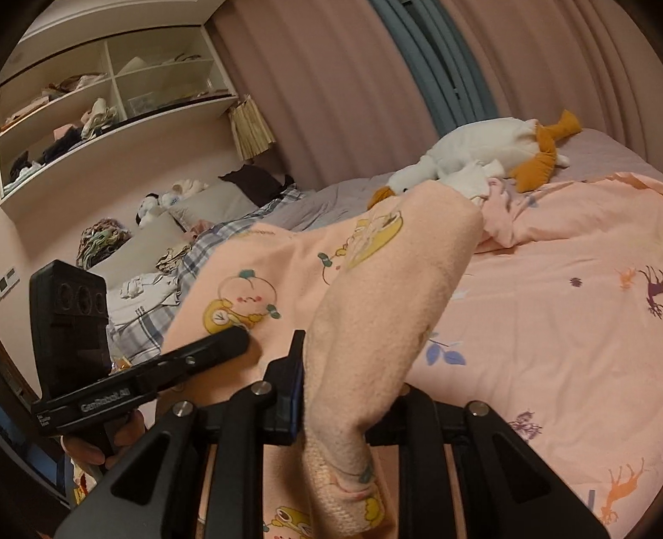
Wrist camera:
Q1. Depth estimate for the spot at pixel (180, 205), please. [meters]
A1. Approx. 1.227 m

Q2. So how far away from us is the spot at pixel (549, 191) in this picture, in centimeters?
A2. Approx. 45.3 cm

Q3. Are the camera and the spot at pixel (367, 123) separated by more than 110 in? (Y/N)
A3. N

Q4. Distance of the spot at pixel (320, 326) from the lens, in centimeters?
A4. Approx. 9.6 cm

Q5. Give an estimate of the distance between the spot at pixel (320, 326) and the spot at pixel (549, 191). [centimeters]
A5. Approx. 68.2 cm

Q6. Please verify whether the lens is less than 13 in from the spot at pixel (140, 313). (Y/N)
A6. N

